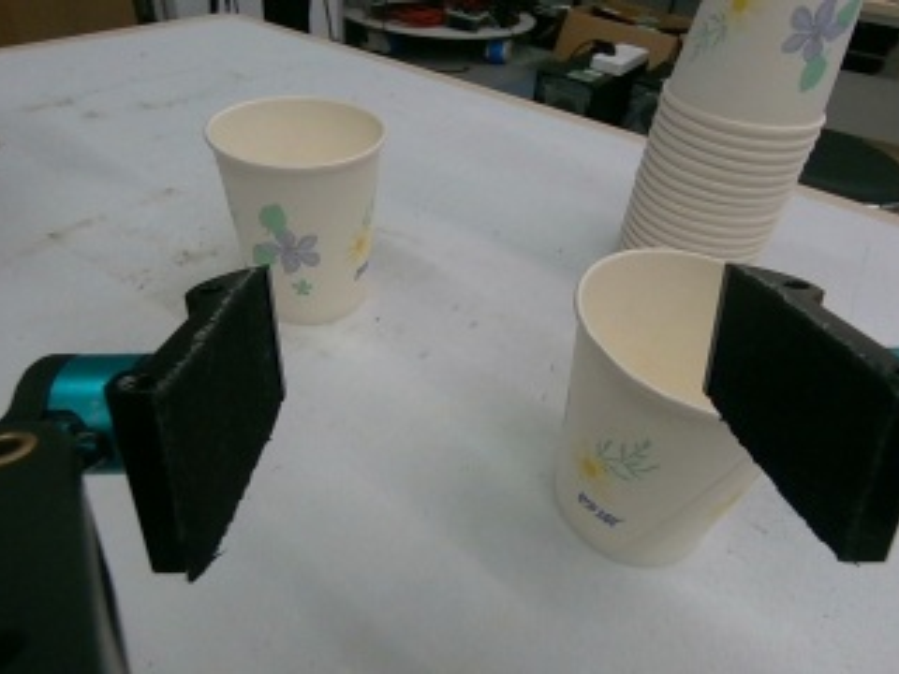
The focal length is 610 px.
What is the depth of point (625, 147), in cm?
46.8
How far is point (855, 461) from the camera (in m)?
0.072
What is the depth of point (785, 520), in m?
0.214
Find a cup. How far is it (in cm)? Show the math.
Position in the image: (296, 144)
Edge pixels: (294, 96), (294, 321)
Span in pixels = 321 - 96 = 225 px
Physical span ≈ 10.0 cm
Depth = focal length · physical span / span in pixels = 610 · 10.0 / 225 = 27.1 cm
